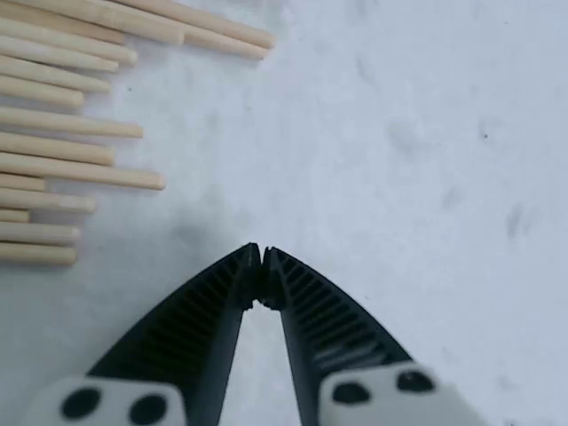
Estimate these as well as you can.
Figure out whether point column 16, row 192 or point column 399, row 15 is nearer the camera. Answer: Point column 16, row 192.
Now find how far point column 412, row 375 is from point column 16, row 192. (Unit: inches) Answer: 5.0 inches.
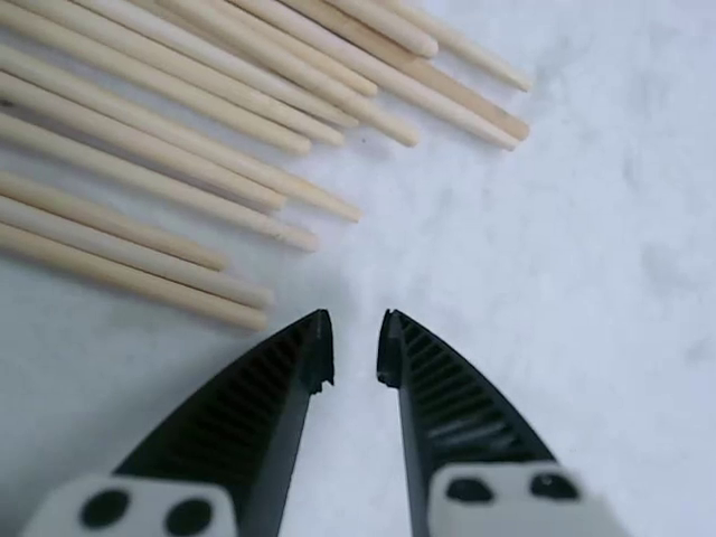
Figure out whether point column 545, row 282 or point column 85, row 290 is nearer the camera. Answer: Point column 85, row 290.
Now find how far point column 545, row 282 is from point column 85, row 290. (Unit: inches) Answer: 5.3 inches.
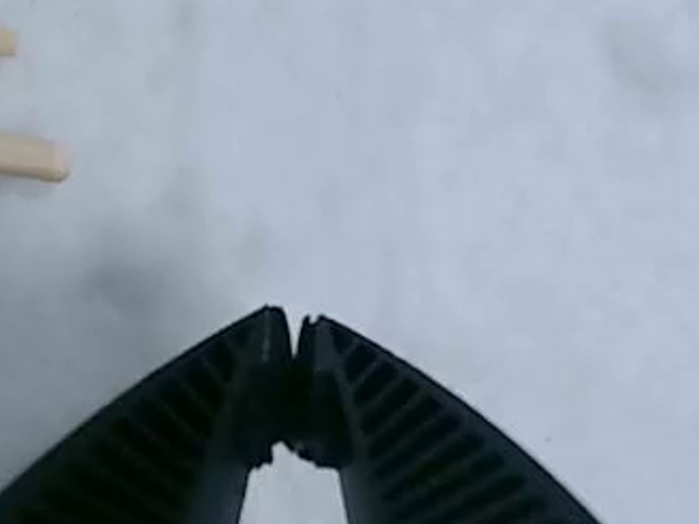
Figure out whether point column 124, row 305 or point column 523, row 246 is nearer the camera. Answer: Point column 124, row 305.
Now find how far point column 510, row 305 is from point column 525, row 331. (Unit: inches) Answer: 0.2 inches.
